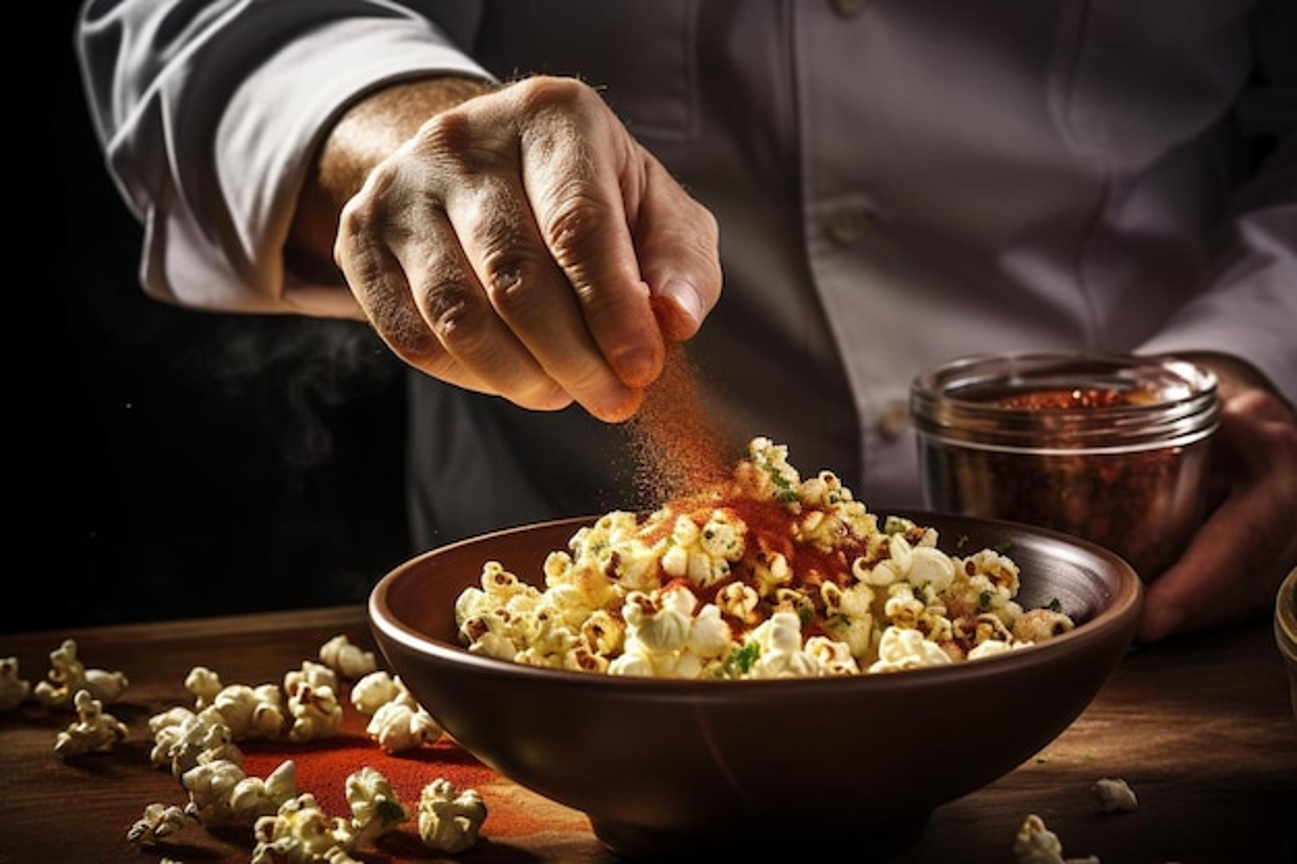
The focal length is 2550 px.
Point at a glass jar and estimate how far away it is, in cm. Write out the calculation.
Pixel: (1072, 446)
Opposite edges: (914, 421), (1204, 467)
Size in the image = √((1204 − 914)² + (467 − 421)²) = 294 px
True size ≈ 9.1 cm
Depth = focal length × true size ÷ size in the image = 2550 × 9.1 ÷ 294 = 78.9 cm
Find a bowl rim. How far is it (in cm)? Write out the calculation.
Pixel: (717, 688)
Opposite edges: (382, 632), (1140, 608)
Size in the image = √((1140 − 382)² + (632 − 608)²) = 758 px
True size ≈ 18.3 cm
Depth = focal length × true size ÷ size in the image = 2550 × 18.3 ÷ 758 = 61.6 cm
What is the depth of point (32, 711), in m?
0.763
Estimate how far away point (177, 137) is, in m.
0.885
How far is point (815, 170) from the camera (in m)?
0.935
